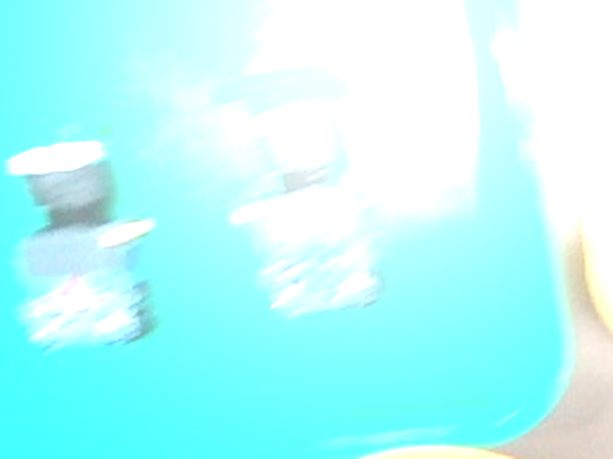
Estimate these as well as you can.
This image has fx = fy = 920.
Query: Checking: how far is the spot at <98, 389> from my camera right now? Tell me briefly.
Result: Somewhere near 0.344 m.
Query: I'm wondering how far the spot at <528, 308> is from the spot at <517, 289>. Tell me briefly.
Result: Best guess: 0.008 m.
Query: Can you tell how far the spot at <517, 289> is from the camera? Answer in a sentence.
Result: Its depth is about 0.298 m.
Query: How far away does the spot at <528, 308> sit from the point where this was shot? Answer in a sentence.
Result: Its depth is about 0.294 m.
